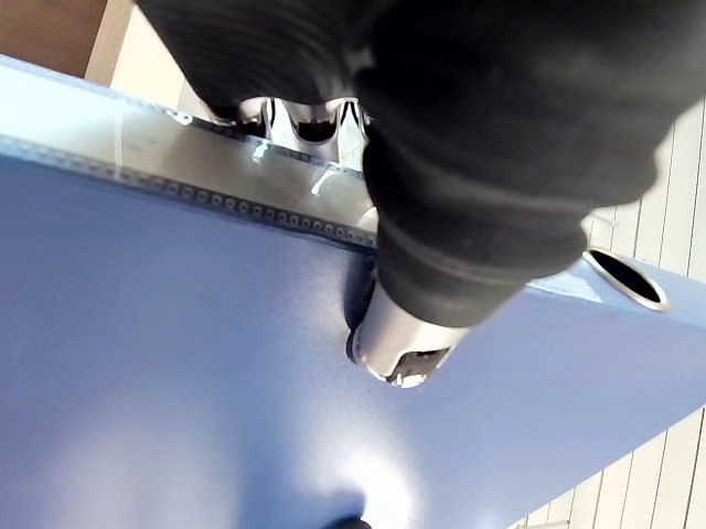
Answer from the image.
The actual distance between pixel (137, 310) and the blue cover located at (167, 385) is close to 3 centimetres.
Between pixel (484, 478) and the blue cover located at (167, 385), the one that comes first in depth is the blue cover located at (167, 385).
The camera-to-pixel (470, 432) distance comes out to 16 centimetres.
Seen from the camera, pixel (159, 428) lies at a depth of 13 centimetres.
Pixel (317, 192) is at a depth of 11 centimetres.
